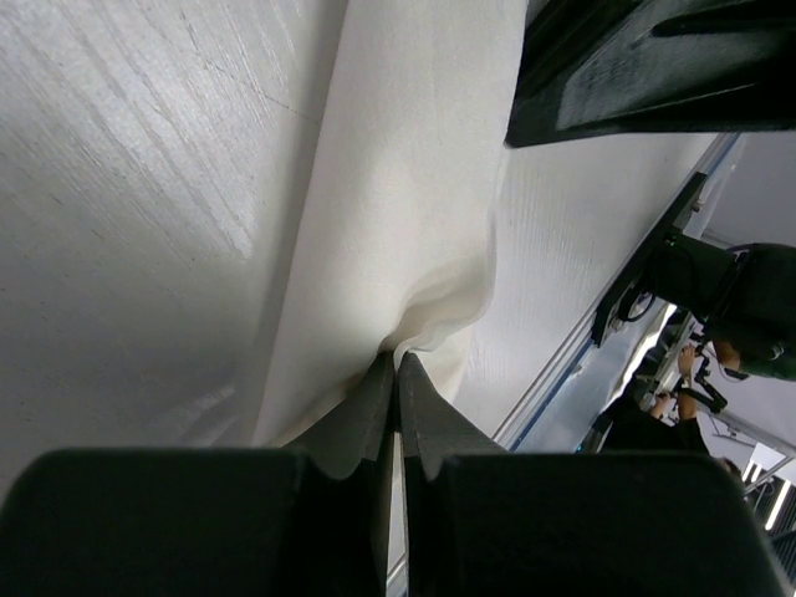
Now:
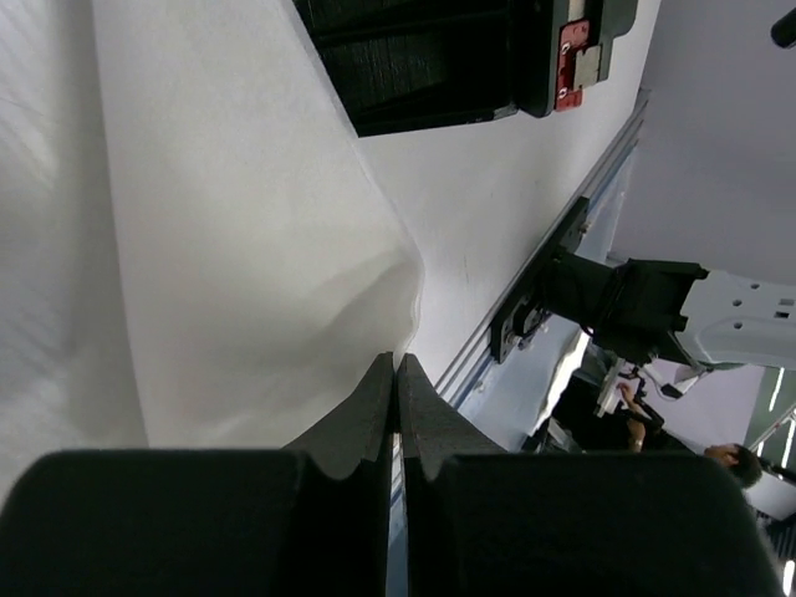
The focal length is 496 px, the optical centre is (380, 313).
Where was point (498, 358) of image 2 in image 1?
[598, 342]
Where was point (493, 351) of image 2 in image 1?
[594, 334]
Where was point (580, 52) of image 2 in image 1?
moved
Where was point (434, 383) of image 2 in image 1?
[542, 367]
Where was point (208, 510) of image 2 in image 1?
on the gripper
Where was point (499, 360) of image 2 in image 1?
[599, 344]
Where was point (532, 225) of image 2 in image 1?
[652, 205]
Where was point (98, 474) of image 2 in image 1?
on the gripper
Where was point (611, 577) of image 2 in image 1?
on the gripper
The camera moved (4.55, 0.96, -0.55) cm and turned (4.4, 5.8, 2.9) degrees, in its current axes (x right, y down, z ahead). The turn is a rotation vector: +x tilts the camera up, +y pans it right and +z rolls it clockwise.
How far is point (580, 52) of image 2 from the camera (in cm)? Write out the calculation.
Same point in image 1: it moved, so can't triangulate
Estimated depth ~ 11.8 cm
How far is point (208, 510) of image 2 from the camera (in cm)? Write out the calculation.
Same point in image 1: it moves with the camera, so can't triangulate
Estimated depth ~ 3.3 cm
